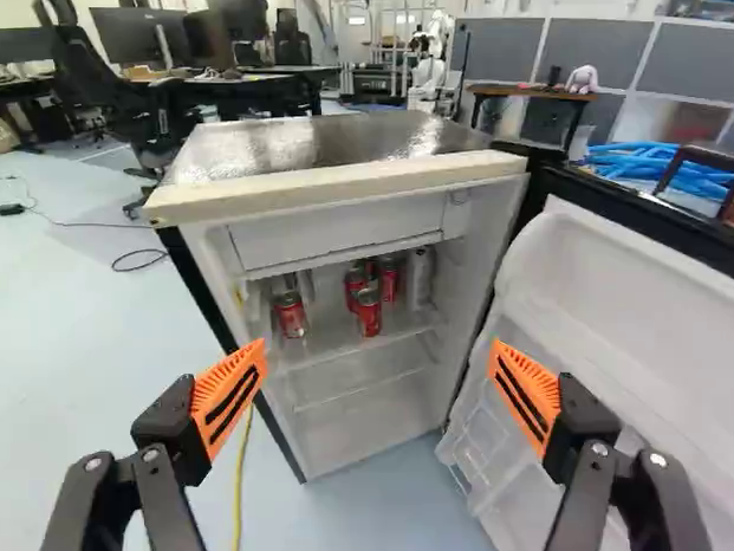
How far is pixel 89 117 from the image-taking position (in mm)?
3659

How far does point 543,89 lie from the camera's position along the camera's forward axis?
2.468m

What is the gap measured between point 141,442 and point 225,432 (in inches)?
1.51

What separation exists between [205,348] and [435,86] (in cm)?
276.0

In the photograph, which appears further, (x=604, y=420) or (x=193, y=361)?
(x=193, y=361)

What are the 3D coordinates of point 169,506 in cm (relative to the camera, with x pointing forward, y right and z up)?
(8.6, -6.2, -7.2)

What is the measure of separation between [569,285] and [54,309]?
1.961m

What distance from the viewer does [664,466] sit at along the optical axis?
89 mm

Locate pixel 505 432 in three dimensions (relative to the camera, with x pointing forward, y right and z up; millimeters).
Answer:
(474, 241, -274)

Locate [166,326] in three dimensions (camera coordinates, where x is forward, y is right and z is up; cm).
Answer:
(120.8, -84.4, -21.9)

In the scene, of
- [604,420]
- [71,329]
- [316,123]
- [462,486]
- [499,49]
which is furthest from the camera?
[499,49]

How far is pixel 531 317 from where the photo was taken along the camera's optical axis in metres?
0.368

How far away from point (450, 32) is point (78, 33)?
2.609 m

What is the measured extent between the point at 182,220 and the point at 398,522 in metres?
0.800

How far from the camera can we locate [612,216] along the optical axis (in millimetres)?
286

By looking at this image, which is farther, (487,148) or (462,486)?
(462,486)

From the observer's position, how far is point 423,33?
7.788ft

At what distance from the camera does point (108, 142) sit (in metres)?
3.868

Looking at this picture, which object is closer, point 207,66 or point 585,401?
point 585,401

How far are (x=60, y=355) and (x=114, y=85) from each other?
1364 mm

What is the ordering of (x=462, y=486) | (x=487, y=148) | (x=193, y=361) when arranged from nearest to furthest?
(x=487, y=148) < (x=462, y=486) < (x=193, y=361)

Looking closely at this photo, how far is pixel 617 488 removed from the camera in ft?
0.313

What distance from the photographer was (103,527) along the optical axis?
8.9 cm
